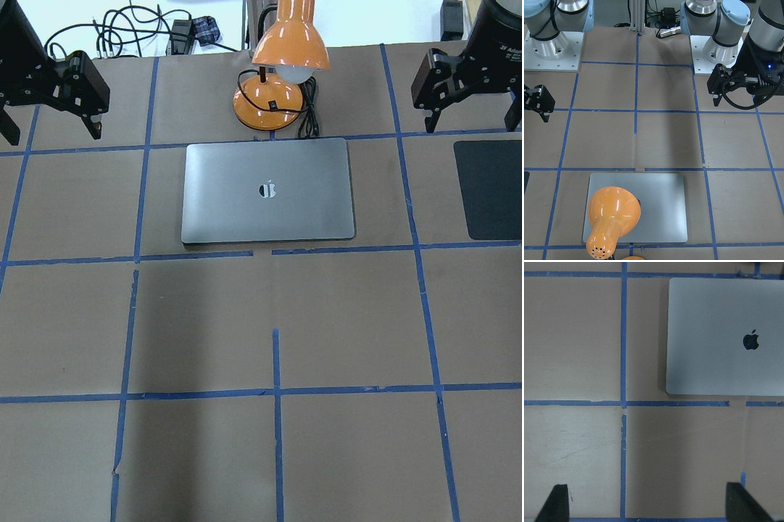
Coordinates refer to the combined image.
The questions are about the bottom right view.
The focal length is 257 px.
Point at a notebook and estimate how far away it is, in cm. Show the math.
Pixel: (735, 339)
Edge pixels: (733, 395), (735, 279)
Size in pixels = sqrt((735 - 733)^2 + (395 - 279)^2) = 116 px
True size ≈ 21.2 cm
Distance = focal length * true size / size in pixels = 257 * 21.2 / 116 = 47.0 cm
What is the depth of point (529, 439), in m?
0.50
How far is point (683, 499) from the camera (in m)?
0.52
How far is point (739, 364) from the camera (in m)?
0.48
